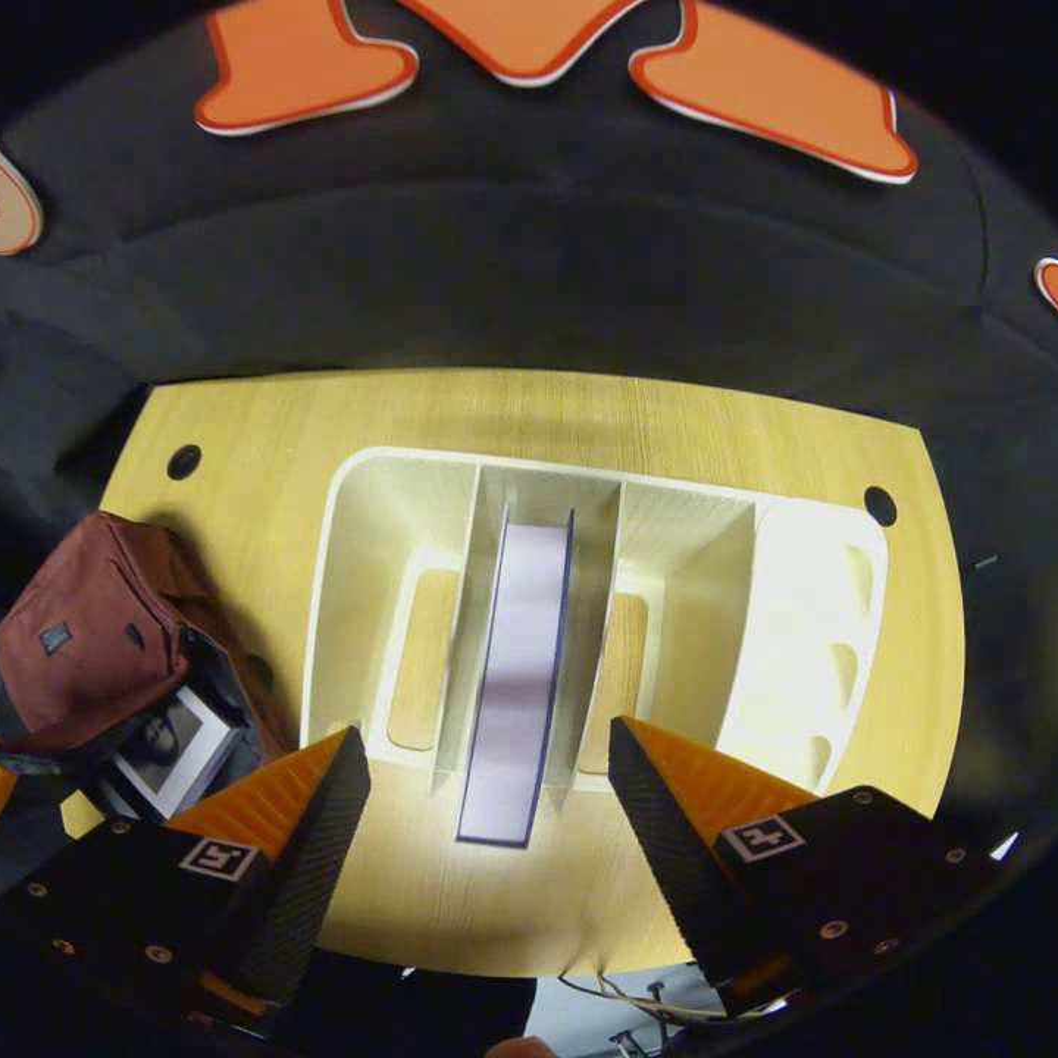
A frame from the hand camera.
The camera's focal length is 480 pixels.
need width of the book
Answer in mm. Close to 29 millimetres.
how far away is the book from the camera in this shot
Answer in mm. Somewhere near 175 millimetres.
